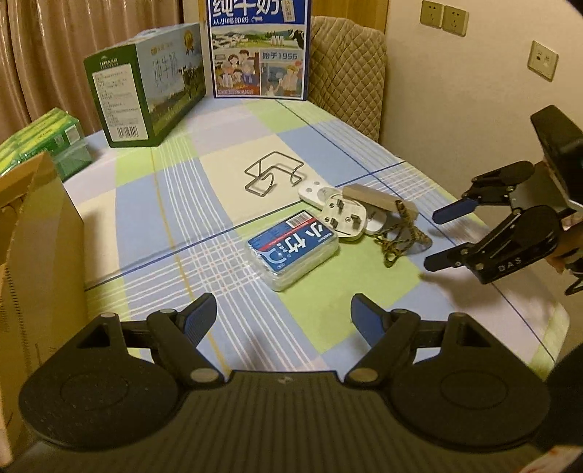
The blue pack width in centimetres? A rough figure will do. Answer: 6
Which has the larger distance to the camera, the table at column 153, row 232 or the blue pack? Answer: table
What's the span of the blue pack along its longest direction in centimetres? A rough figure will do. Answer: 9
Give me the range from the camera to the plug. Use centimetres. A rough figure will do. Answer: 29
